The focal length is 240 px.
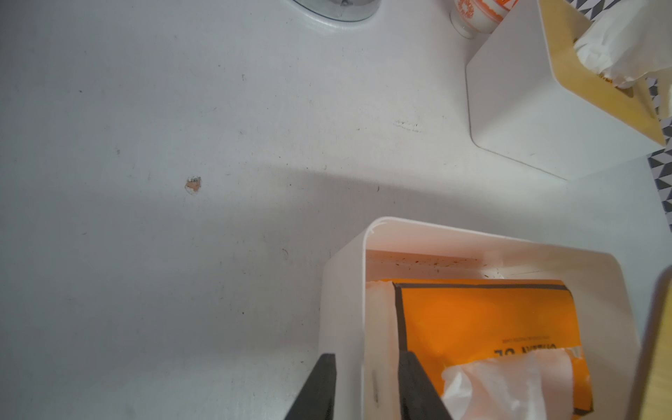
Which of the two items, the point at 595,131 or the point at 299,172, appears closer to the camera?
the point at 299,172

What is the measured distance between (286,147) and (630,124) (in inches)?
13.35

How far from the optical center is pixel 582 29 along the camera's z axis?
0.247m

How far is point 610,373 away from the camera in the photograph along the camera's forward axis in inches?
6.75

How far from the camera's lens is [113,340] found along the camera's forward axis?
0.136 meters

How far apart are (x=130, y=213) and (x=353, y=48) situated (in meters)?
0.253

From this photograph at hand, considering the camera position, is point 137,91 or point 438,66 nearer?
point 137,91

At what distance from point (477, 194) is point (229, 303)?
27.0 centimetres

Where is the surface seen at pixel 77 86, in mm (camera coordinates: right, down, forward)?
(-189, -88, 160)

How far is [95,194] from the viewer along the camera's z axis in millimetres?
150

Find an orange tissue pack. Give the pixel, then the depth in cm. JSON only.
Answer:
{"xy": [483, 316], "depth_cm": 13.6}

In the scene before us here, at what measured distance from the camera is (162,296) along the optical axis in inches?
5.85

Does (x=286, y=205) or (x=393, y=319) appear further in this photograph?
(x=286, y=205)

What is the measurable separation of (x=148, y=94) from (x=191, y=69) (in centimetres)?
3.8

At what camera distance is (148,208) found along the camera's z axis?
0.517ft

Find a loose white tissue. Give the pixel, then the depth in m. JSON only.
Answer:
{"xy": [509, 381], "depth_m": 0.111}

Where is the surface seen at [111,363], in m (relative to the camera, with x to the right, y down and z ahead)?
(-0.140, 0.073, 0.133)

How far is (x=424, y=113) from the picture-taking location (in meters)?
0.276

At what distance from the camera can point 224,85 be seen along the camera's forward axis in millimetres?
197
